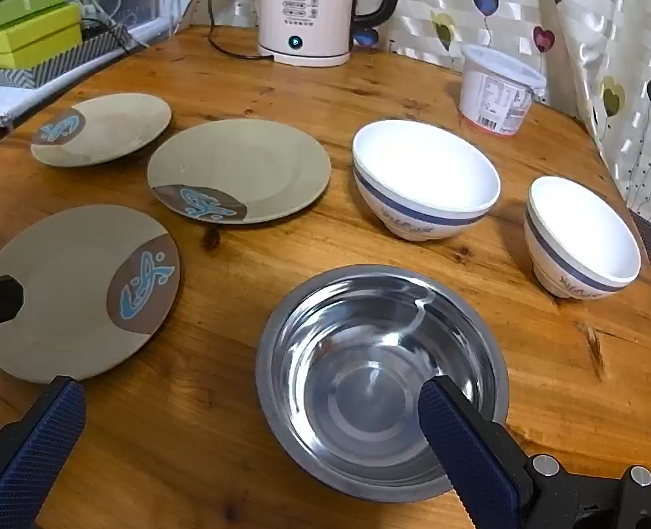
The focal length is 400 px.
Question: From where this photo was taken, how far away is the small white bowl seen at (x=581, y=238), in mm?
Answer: 295 mm.

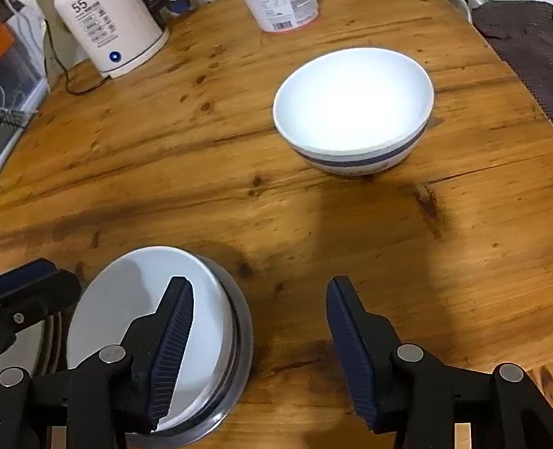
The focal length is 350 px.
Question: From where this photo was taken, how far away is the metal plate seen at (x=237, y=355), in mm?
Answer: 171 mm.

